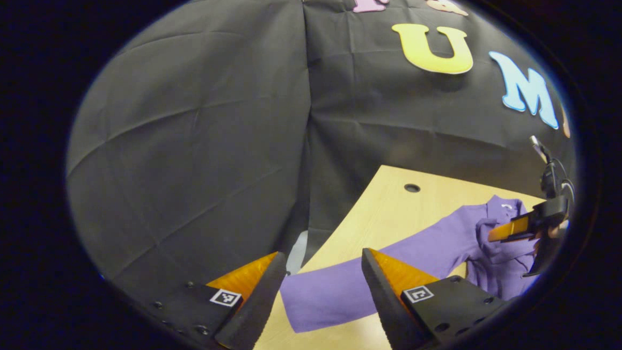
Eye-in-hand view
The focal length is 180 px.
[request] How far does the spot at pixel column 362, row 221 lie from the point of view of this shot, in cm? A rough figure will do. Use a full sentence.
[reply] The spot at pixel column 362, row 221 appears at a camera distance of 40 centimeters.
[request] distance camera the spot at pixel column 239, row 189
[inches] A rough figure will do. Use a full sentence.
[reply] Along the camera's viewing axis, the spot at pixel column 239, row 189 is 27 inches out.
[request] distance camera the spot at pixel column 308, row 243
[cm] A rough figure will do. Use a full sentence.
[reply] The camera is separated from the spot at pixel column 308, row 243 by 119 centimeters.
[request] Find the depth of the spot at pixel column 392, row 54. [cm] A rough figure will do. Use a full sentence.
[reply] Measured from the camera, the spot at pixel column 392, row 54 is 55 centimeters away.
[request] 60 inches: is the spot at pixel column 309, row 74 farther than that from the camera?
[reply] no
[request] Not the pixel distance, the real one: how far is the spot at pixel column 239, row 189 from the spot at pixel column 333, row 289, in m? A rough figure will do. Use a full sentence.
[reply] The vector from the spot at pixel column 239, row 189 to the spot at pixel column 333, row 289 has a length of 0.58 meters.
